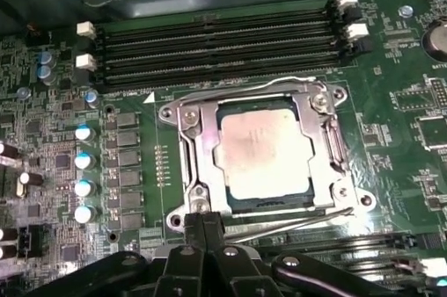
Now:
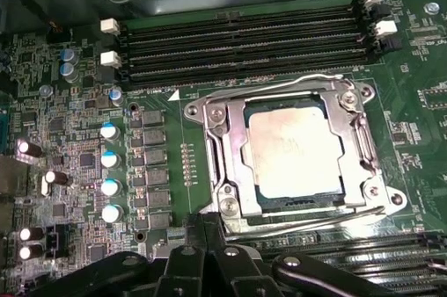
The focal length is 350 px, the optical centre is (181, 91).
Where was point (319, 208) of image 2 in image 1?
[289, 209]
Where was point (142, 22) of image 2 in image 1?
[119, 25]
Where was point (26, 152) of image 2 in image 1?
[2, 153]
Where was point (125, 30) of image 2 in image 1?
[101, 33]
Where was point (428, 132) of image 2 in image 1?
[399, 134]
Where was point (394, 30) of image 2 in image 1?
[366, 33]
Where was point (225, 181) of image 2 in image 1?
[197, 182]
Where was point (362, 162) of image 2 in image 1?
[332, 163]
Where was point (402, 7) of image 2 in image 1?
[377, 10]
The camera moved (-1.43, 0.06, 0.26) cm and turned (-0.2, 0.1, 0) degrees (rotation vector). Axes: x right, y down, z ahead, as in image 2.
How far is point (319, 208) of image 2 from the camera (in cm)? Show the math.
Same point in image 1: (289, 209)
Lens distortion: small
With the camera's turn undone = (289, 209) rotated by (0.2, -0.1, 0) degrees = (288, 208)
Parallax in x = 288 - 319 = -31 px
Pixels from centre = 288 - 181 = 107 px
Depth = (focal length * move right - pixels from centre * move ahead) / parallax = (350 * (-1.43) - 107 * 0.26) / (-31) = (-500.5 - 27.82) / (-31) = -528.32 / (-31) = 17.0 cm
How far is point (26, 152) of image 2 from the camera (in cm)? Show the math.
Same point in image 1: (2, 153)
Lens distortion: small
With the camera's turn undone = (2, 153) rotated by (0.2, -0.1, 0) degrees = (1, 152)
Parallax in x = 1 - 26 = -25 px
Pixels from centre = 1 - 181 = -180 px
Depth = (focal length * move right - pixels from centre * move ahead) / parallax = (350 * (-1.43) - (-180) * 0.26) / (-25) = (-500.5 - (-46.8)) / (-25) = -453.7 / (-25) = 18.1 cm
